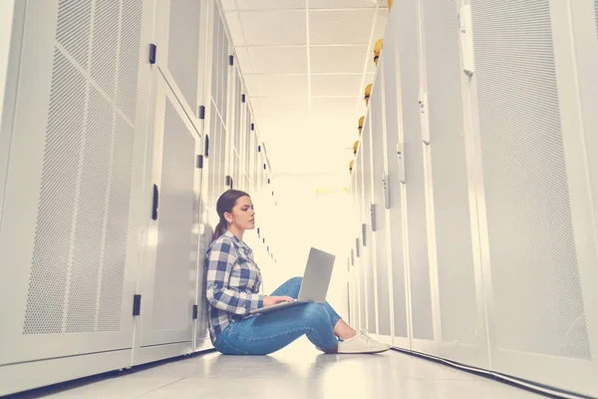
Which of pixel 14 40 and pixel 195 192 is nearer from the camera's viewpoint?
pixel 14 40

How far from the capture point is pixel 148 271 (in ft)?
6.57

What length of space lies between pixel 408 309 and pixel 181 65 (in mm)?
1643

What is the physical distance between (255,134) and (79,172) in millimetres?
4617

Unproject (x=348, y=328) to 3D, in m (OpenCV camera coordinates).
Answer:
(0.28, 0.72, 2.98)

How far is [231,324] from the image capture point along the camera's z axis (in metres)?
2.81

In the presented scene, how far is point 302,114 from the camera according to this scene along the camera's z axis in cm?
672

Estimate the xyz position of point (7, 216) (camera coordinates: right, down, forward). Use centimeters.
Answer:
(-58, 3, 106)

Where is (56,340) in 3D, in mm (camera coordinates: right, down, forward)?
(-586, 341, 1283)

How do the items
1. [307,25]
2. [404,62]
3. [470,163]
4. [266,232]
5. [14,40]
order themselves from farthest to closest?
1. [266,232]
2. [307,25]
3. [404,62]
4. [470,163]
5. [14,40]

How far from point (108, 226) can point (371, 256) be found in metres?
2.94

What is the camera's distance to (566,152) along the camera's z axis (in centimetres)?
106

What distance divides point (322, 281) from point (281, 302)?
1.13 feet

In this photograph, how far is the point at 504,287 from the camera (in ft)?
4.60

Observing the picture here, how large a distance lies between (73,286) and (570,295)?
1.19m

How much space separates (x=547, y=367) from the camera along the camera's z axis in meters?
1.17

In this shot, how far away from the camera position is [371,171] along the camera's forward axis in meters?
4.32

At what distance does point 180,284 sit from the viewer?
8.25 feet

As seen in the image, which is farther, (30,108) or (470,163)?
(470,163)

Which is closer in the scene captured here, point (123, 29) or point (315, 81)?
point (123, 29)

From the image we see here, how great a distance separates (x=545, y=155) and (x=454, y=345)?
3.09ft

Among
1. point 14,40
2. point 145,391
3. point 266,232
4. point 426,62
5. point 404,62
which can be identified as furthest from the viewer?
point 266,232

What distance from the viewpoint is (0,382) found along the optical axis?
1.04 m
